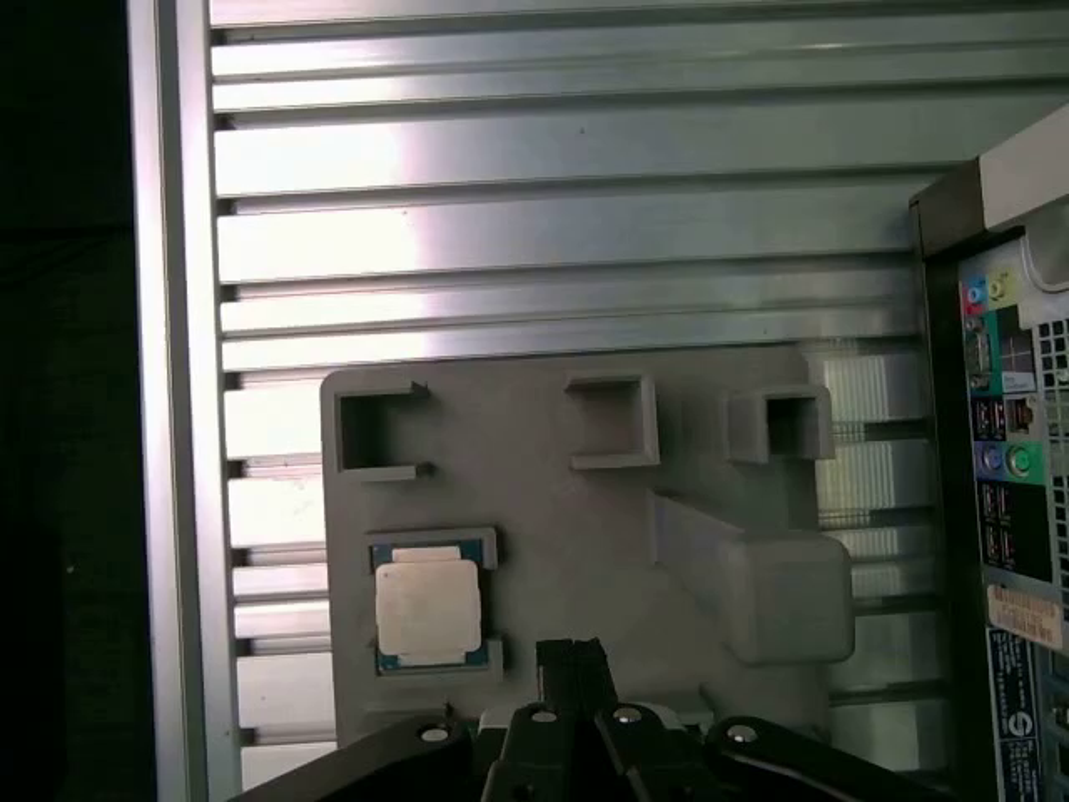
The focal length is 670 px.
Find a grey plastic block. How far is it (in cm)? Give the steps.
Pixel: (799, 435)
Edges: (726, 428), (831, 420)
Apparent size = sqrt((831 - 726)^2 + (428 - 420)^2) = 105 px
Actual size: about 4.4 cm
Distance = focal length * actual size / apparent size = 670 * 4.4 / 105 = 28.1 cm
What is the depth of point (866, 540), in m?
0.30
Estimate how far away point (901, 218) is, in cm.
30.6
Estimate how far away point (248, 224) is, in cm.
30.2
